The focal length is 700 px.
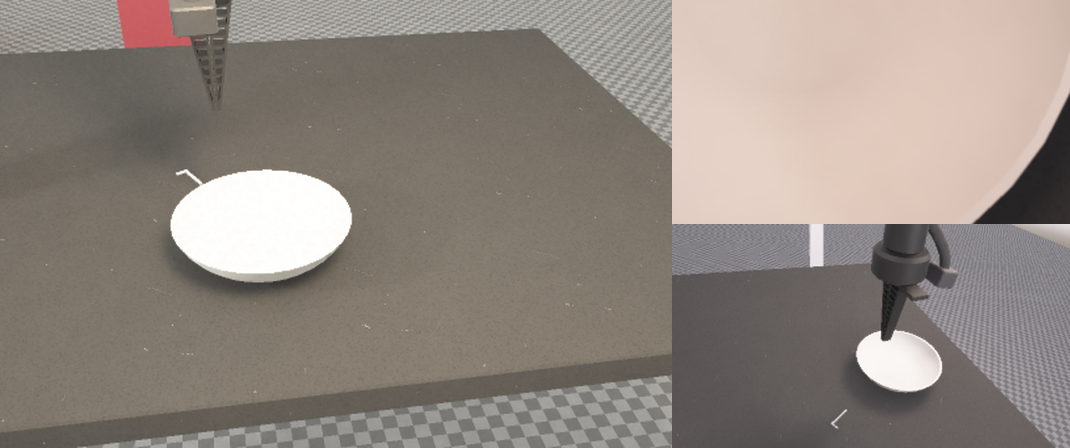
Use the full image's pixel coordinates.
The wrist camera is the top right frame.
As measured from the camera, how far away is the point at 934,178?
0.196m

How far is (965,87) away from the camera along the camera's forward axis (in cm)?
20.0

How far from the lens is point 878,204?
20.0 centimetres

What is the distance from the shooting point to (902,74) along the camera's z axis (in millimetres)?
211

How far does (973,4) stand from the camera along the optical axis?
0.656 ft

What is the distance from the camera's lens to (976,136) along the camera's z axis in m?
0.193

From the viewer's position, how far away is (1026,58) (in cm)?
18.7

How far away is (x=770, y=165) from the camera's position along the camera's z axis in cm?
21.3
